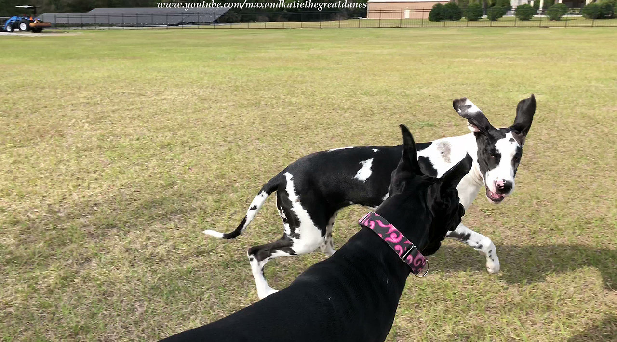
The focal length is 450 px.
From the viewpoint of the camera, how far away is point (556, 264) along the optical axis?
4.04 metres

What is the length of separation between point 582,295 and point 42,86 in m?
13.6

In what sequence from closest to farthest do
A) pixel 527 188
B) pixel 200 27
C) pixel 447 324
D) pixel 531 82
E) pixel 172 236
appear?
pixel 447 324 → pixel 172 236 → pixel 527 188 → pixel 531 82 → pixel 200 27

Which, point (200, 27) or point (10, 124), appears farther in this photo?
point (200, 27)

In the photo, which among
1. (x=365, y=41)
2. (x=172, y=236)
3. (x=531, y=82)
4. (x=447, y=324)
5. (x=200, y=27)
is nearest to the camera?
(x=447, y=324)

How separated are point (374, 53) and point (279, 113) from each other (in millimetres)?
13190

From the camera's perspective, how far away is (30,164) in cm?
638

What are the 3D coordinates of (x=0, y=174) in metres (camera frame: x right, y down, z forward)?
(-4.10, 0.04, 6.05)

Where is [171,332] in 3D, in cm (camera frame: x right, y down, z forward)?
(-96, 113, 318)

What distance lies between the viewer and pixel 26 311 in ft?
11.0

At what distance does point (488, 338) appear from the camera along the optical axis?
3127 mm

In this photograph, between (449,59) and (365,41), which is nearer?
(449,59)

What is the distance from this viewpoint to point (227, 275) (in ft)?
12.7

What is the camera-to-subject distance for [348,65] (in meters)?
17.0

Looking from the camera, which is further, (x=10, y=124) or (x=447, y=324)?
(x=10, y=124)

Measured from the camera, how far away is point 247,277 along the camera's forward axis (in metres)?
3.85

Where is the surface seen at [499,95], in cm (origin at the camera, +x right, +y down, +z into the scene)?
(465, -184, 1109)

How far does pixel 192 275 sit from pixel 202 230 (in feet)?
2.68

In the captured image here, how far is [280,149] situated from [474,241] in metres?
3.98

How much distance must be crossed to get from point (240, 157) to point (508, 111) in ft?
19.6

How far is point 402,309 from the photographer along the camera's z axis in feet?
11.2

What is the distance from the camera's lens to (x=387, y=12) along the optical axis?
72.1 metres

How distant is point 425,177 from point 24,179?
5.51 metres
